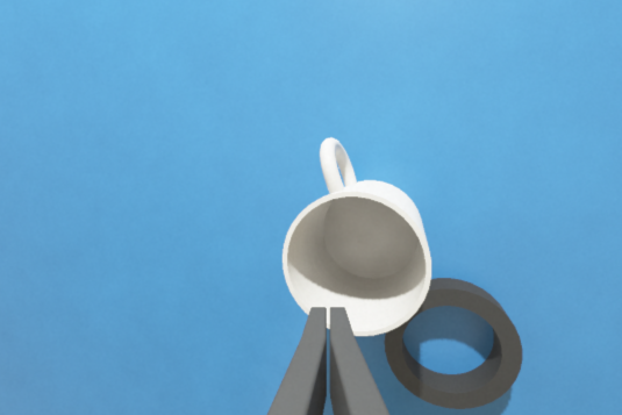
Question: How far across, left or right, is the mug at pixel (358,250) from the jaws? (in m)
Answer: right: 0.028 m

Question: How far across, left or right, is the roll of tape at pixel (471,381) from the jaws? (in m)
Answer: right: 0.121 m

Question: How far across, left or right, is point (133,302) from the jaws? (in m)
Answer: left: 0.221 m

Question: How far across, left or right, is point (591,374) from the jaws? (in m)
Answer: right: 0.212 m

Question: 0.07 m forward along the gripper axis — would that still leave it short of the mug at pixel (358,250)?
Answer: yes

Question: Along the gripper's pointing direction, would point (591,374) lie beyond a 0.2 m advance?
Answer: no

